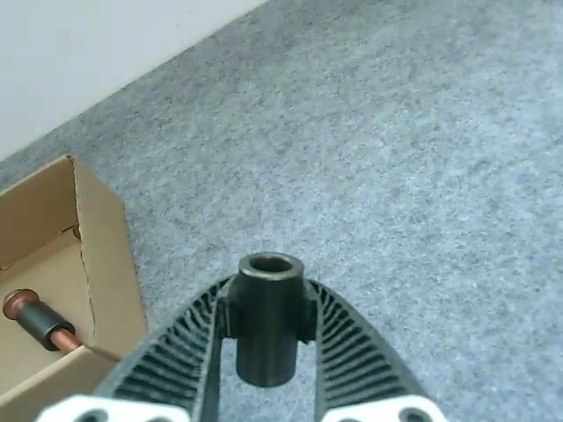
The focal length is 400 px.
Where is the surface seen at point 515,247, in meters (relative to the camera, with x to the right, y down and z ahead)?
(0.108, 0.017, 0.192)

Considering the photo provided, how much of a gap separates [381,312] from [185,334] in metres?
0.122

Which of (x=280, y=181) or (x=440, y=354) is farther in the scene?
(x=280, y=181)

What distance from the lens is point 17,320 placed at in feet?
0.813

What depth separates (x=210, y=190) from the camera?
0.281 metres

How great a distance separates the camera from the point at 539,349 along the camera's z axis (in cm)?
16.5

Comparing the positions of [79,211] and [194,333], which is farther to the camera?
[79,211]

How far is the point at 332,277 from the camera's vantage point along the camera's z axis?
21.3 cm

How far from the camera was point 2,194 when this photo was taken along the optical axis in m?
0.263

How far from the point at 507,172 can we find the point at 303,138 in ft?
0.425

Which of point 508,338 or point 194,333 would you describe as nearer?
point 194,333

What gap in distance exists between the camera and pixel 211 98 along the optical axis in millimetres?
346

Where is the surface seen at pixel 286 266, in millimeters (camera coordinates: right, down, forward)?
(-2, 17, 121)

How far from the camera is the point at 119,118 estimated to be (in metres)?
0.376

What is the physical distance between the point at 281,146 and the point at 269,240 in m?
0.078

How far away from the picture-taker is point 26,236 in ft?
0.952

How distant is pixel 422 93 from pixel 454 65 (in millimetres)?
32

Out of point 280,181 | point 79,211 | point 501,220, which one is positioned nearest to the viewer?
point 501,220

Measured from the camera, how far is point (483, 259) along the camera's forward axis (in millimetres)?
193

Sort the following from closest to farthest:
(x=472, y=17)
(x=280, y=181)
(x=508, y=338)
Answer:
(x=508, y=338) → (x=280, y=181) → (x=472, y=17)

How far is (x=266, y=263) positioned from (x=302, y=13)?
326 mm

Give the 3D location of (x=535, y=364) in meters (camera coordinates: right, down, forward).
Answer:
(0.100, 0.063, 0.163)

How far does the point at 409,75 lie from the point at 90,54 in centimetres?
29.2
